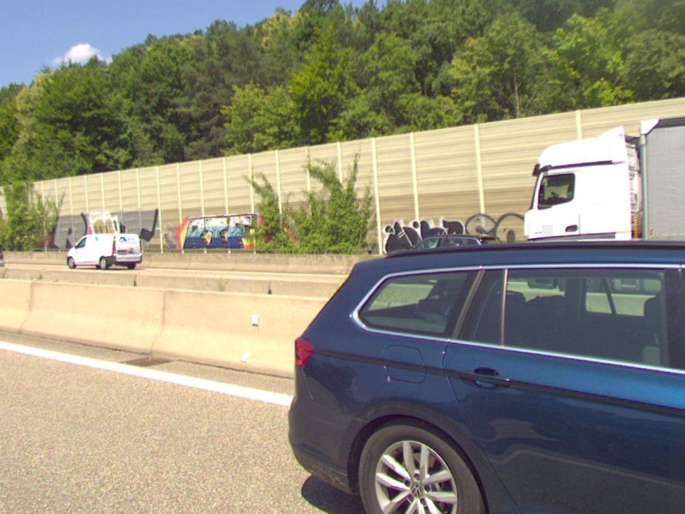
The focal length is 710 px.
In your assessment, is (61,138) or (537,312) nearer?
(537,312)

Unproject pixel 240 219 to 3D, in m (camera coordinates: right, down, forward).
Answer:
(-5.39, -1.94, 36.88)

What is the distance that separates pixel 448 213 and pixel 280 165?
9.70m

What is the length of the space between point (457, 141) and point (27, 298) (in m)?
20.7

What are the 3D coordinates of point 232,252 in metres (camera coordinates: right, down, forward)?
(-5.90, -0.28, 37.37)

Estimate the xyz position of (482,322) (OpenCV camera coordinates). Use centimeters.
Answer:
(93, 42, 479)

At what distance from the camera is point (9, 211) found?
53.1 metres

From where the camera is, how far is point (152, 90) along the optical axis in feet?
233

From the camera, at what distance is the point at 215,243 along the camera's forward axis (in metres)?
38.2

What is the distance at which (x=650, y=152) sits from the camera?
15768 millimetres

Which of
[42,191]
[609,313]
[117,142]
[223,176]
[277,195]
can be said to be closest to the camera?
[609,313]

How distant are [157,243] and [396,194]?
1310 centimetres

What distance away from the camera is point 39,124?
53.4 meters

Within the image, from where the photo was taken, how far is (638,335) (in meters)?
3.93

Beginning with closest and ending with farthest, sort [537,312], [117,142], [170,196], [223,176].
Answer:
[537,312] < [223,176] < [170,196] < [117,142]

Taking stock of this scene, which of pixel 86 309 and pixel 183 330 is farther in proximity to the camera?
pixel 86 309

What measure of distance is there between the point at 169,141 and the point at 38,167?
54.1 ft

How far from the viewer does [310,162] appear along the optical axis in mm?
33545

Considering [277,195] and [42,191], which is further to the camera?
[42,191]

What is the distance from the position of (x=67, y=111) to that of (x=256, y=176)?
2614 centimetres

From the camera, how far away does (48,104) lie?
52.7 metres

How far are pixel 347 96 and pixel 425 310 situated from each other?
146 ft

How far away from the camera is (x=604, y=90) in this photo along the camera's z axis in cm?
3180
